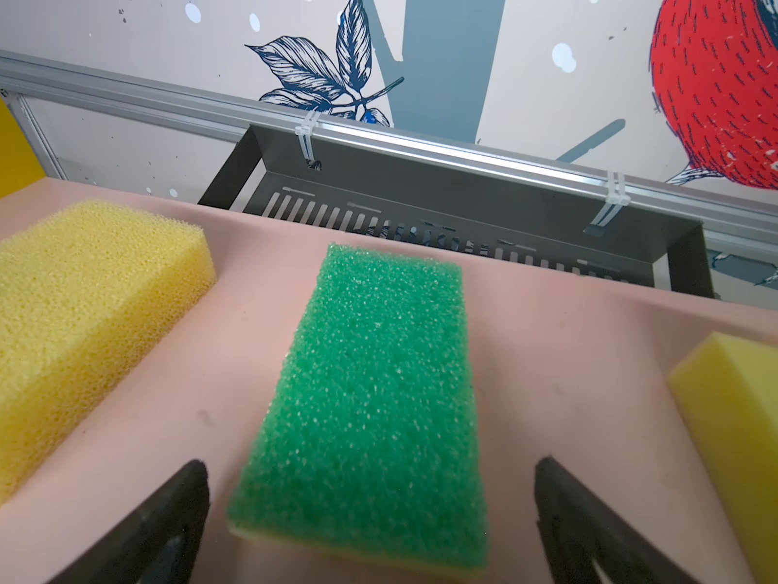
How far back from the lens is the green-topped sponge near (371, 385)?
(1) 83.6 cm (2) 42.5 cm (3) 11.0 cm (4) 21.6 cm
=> 3
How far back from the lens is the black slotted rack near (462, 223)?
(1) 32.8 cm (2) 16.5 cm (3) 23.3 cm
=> 1
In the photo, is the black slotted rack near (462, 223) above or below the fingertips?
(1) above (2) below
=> 1
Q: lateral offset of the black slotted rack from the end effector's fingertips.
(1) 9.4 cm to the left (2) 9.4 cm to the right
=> 2
